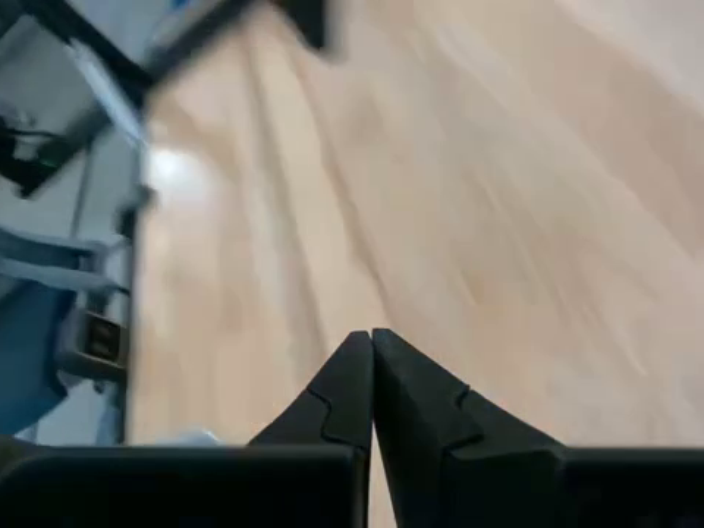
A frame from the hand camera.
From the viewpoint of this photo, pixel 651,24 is 0.281 metres away.
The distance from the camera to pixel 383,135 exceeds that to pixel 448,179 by 0.051 metres.
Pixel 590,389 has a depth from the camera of 0.212 metres.
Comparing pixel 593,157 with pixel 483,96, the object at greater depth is pixel 483,96.
